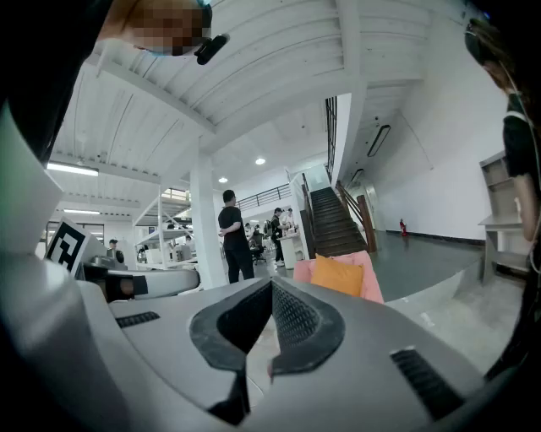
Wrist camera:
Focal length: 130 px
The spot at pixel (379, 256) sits 1.97 m from the camera.
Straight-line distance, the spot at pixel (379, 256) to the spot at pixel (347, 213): 1.99 m.
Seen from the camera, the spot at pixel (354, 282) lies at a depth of 0.73 m.
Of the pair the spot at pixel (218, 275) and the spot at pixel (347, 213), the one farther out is the spot at pixel (347, 213).
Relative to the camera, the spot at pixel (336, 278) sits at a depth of 0.77 m.
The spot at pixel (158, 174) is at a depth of 2.22 m.
